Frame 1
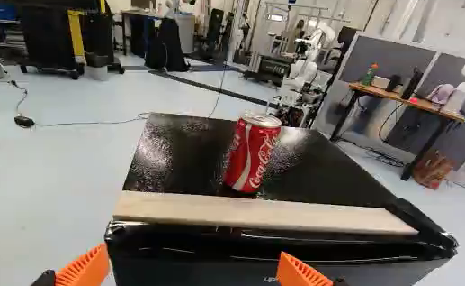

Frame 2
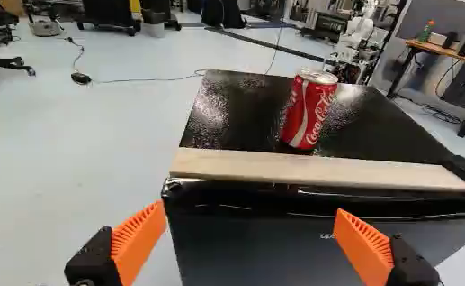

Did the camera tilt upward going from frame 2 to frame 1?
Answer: yes
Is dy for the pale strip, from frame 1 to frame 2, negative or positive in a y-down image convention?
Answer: negative
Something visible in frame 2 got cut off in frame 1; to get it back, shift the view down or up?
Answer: down
